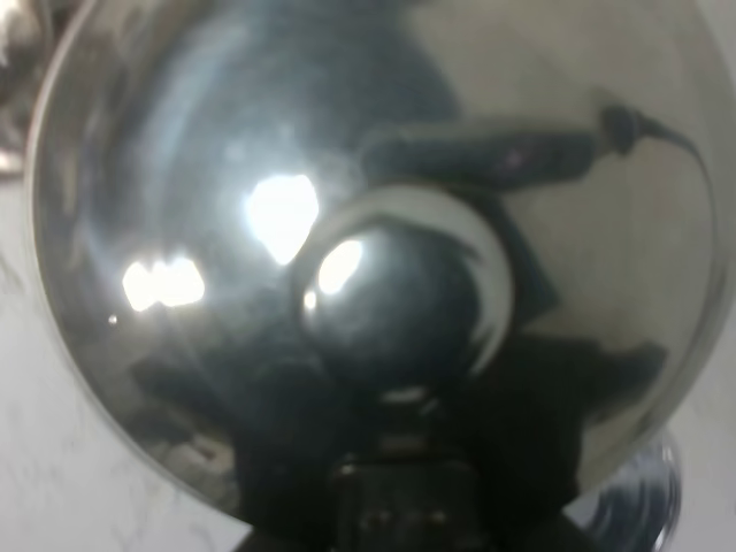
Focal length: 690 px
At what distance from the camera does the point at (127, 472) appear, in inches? It's 9.6 inches away.
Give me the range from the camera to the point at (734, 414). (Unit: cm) Somewhere near 28.1 centimetres.
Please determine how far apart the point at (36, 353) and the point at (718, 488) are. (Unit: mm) It's about 267 millimetres.
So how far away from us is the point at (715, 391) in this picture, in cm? The point at (715, 391) sits about 27.7 centimetres away.
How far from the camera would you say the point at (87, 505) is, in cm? I'd say 24.4 centimetres.
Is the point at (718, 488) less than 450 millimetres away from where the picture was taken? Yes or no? yes
